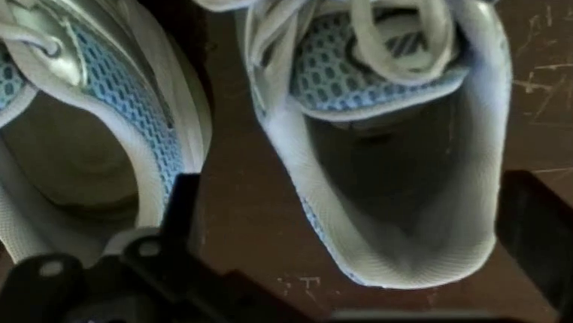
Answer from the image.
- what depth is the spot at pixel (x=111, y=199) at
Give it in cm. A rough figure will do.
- Estimated at 24cm.
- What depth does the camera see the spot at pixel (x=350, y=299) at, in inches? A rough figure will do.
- Estimated at 14in.
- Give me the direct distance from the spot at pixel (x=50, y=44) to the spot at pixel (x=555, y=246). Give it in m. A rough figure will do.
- I get 0.13m.
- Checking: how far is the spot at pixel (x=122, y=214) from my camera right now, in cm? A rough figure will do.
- I'd estimate 24cm.
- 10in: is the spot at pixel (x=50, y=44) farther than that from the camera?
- No.
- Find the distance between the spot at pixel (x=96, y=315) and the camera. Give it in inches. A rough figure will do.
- It's about 4in away.
